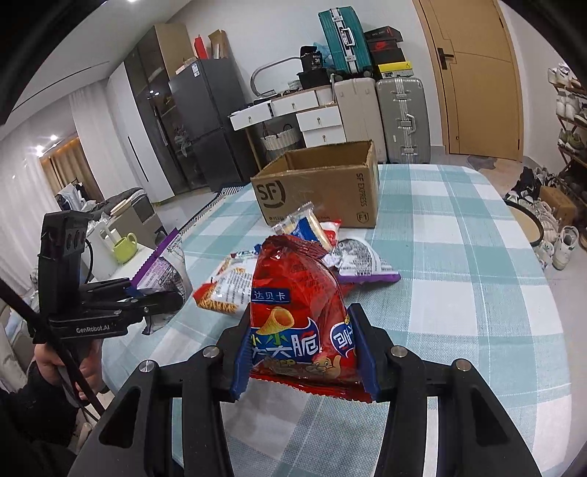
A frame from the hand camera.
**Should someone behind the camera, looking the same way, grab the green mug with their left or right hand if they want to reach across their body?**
right

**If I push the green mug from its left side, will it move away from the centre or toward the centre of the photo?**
toward the centre

